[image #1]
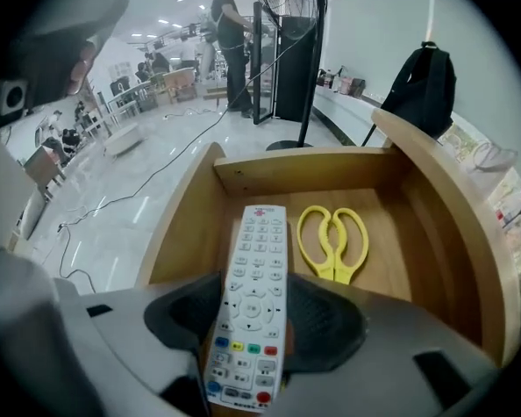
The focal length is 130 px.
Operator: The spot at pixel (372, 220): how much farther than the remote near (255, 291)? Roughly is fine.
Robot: approx. 60 mm
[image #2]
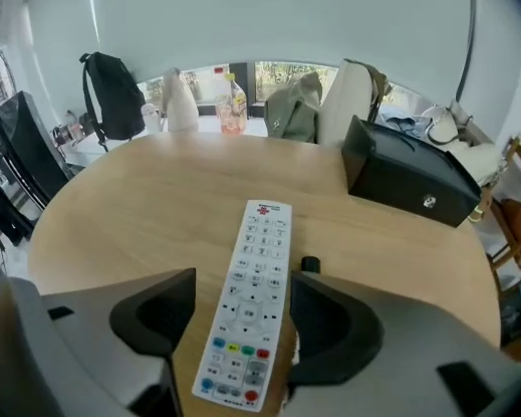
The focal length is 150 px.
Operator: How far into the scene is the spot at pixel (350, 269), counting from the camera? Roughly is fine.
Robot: approx. 147 mm
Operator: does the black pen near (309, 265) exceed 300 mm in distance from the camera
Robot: no
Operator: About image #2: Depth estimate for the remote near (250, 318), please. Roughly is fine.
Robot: approx. 102 mm
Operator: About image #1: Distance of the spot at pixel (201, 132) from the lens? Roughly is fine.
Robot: approx. 1096 mm
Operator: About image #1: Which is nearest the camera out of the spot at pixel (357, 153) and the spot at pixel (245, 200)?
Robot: the spot at pixel (357, 153)
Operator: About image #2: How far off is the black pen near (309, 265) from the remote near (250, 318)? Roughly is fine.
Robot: approx. 71 mm
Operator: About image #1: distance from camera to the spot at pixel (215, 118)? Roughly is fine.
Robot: approx. 1296 mm
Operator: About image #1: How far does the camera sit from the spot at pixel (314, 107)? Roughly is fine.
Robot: approx. 1489 mm
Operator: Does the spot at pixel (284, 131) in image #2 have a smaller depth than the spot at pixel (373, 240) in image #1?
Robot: no
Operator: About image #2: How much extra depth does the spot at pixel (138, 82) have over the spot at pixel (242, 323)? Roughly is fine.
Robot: approx. 383 mm
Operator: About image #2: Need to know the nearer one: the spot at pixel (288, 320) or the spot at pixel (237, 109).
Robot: the spot at pixel (288, 320)
